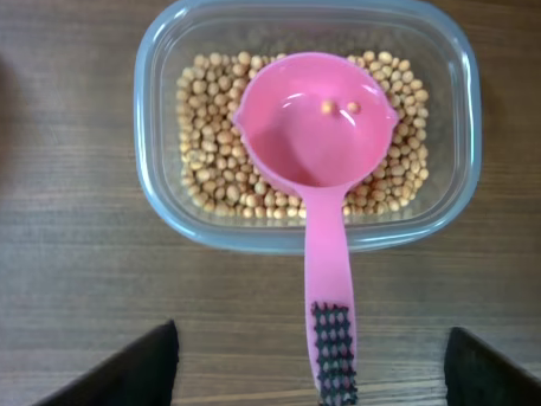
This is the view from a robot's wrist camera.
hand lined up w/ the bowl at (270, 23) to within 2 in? Nope
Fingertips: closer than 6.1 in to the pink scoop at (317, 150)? Yep
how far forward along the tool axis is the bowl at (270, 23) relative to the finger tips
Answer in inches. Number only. 5.1
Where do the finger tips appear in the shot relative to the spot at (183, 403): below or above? Above
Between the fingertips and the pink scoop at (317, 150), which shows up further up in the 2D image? The pink scoop at (317, 150)
